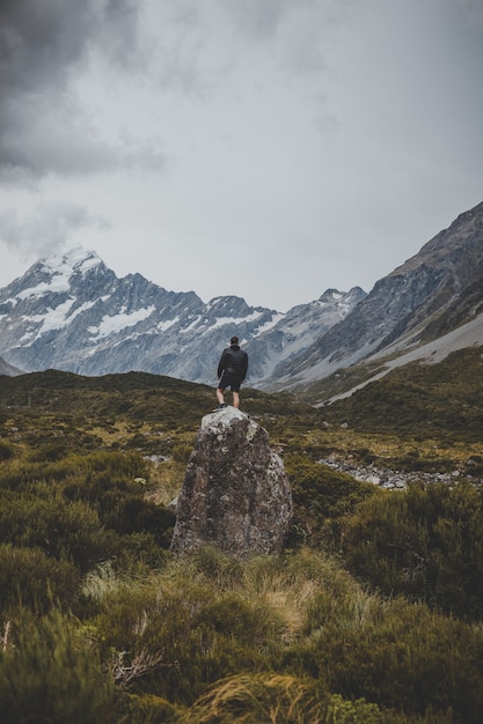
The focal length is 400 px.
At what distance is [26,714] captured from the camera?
2.28 metres

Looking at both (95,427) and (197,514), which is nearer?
(197,514)

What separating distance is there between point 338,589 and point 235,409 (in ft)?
14.4

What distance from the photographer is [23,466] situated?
10484 millimetres

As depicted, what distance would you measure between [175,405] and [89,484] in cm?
4409

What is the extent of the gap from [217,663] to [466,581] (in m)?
4.15

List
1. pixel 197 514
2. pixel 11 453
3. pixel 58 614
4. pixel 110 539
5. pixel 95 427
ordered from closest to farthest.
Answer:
pixel 58 614
pixel 110 539
pixel 197 514
pixel 11 453
pixel 95 427

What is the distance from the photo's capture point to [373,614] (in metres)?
4.90

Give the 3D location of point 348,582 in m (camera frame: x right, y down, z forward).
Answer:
(1.67, 3.46, 6.30)

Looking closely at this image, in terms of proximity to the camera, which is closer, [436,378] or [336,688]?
[336,688]

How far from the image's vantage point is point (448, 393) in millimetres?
50906

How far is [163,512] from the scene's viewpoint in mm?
8891

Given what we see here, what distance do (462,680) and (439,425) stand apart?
41761 mm

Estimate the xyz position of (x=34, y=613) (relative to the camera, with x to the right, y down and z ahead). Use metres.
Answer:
(-2.14, 2.60, 4.15)

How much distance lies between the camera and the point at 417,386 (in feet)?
182

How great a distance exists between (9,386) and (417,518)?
268 ft

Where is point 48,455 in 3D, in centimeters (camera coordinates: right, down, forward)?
(-737, 355, 1534)

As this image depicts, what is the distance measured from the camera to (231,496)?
826 centimetres

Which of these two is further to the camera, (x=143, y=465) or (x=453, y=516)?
(x=143, y=465)

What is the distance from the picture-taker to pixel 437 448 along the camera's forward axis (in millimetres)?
26625

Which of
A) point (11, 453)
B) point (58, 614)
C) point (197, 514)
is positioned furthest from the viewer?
point (11, 453)

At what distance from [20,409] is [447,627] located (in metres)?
57.8

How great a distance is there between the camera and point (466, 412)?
4181 centimetres
